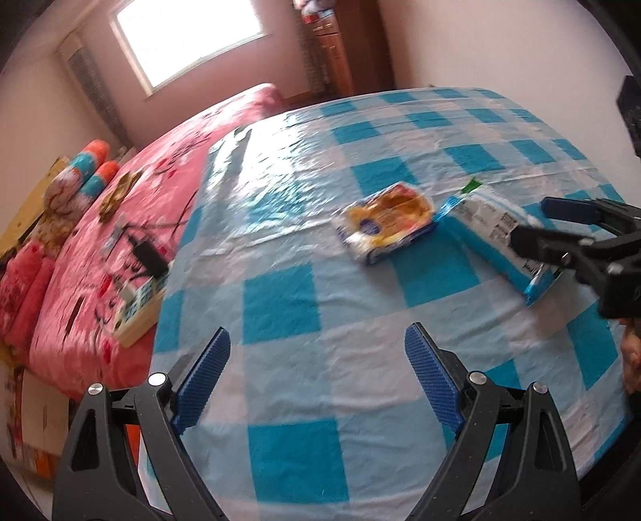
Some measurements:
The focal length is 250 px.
Q1. So which is further, the spot at pixel <228, 126> or the spot at pixel <350, 177>? Reply in plain English.
A1. Comparing the spot at pixel <350, 177> and the spot at pixel <228, 126>, the more distant object is the spot at pixel <228, 126>.

Q2. What's the distance to the spot at pixel <422, 259> from the camera position? Answer in meters. Reply in plain English.
A2. The camera is separated from the spot at pixel <422, 259> by 0.165 meters.

Q3. For the log: distance between the spot at pixel <340, 83> and the spot at pixel <350, 177>? Answer in meters. Reply in plain English.
A3. The segment joining the spot at pixel <340, 83> and the spot at pixel <350, 177> has a length of 1.898 meters.

Q4. For this photo, is the spot at pixel <340, 83> or the spot at pixel <144, 239> closer to the camera? Reply in plain English.
A4. Between the spot at pixel <340, 83> and the spot at pixel <144, 239>, the one that comes first in depth is the spot at pixel <144, 239>.

